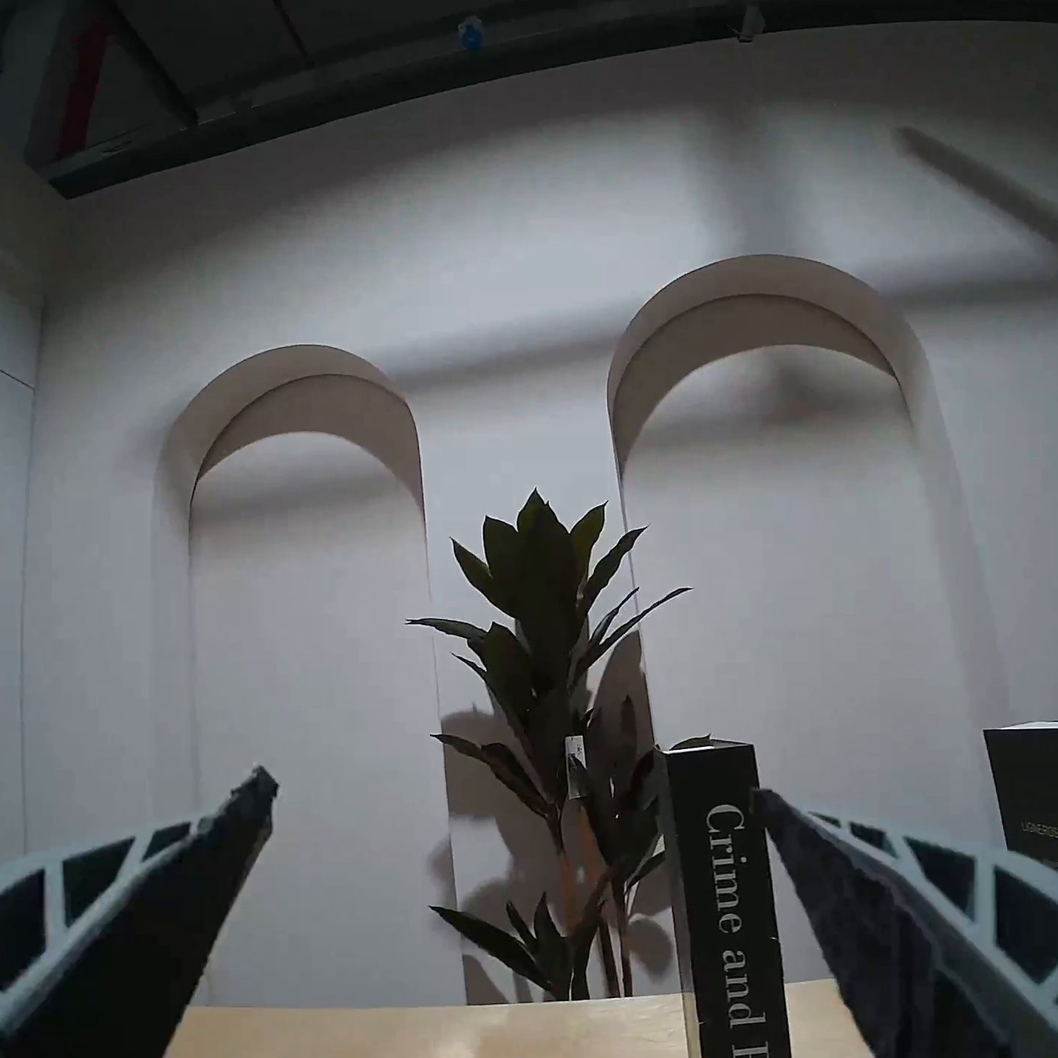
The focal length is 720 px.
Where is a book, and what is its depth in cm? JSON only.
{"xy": [715, 851], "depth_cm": 31.0}
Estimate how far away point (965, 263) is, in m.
1.686
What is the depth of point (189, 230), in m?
2.094
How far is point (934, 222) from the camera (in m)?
1.718
